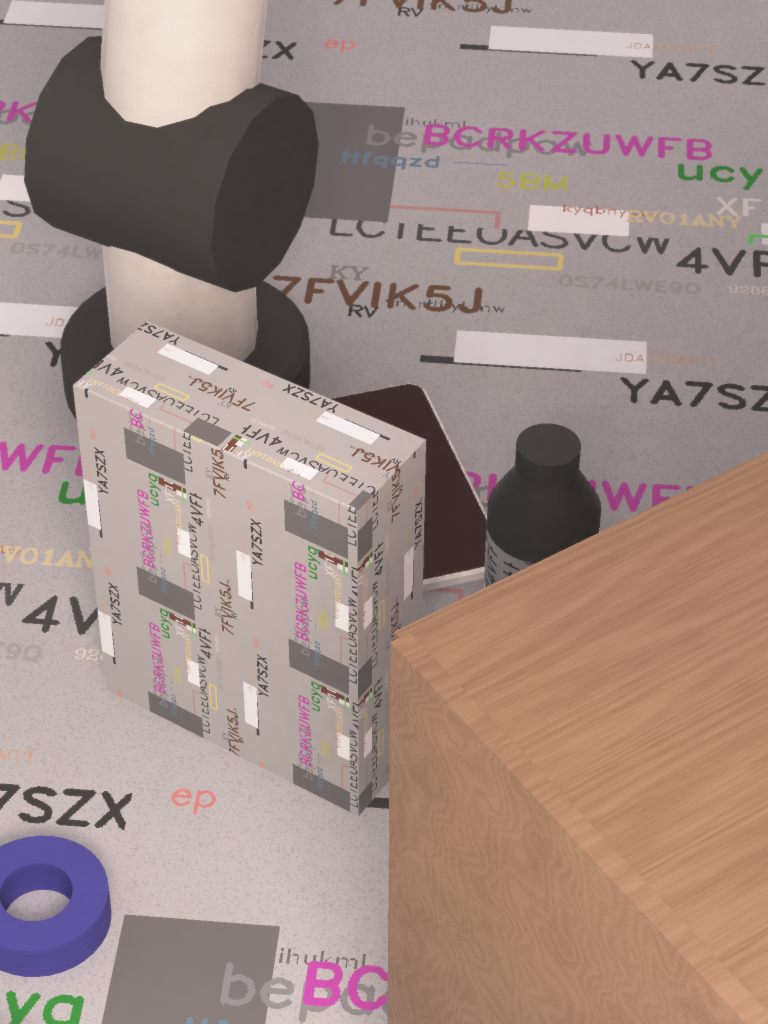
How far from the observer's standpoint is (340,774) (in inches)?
43.59

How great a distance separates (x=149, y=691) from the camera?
1156mm

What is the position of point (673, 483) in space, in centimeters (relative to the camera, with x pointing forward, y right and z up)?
(128.8, 15.4, 1.5)

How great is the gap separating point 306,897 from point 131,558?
172 millimetres

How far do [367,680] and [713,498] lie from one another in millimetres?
291

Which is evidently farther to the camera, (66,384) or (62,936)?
(66,384)

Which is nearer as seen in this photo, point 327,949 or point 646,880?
point 646,880

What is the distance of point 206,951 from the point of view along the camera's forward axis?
1064mm

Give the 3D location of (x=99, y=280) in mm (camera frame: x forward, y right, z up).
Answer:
(1414, -167, 135)

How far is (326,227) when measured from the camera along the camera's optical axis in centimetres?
145.3

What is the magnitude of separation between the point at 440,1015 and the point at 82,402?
33.5cm

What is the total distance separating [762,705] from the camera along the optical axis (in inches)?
29.25

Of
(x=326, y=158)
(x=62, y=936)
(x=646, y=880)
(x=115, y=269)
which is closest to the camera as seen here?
(x=646, y=880)

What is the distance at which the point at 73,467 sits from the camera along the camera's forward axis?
1295 millimetres

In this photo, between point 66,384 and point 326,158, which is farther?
point 326,158

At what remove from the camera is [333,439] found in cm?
101.8

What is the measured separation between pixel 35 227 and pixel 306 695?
479 millimetres

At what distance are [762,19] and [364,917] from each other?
795mm

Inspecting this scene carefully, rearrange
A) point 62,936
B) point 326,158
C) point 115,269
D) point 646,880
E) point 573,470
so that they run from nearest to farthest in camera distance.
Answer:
point 646,880, point 62,936, point 573,470, point 115,269, point 326,158

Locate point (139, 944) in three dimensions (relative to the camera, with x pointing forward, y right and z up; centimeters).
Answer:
(106.7, -10.8, -19.1)

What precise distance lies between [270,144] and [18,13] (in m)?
0.484

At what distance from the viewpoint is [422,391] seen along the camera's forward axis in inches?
52.35

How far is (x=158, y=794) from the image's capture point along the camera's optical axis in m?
1.130
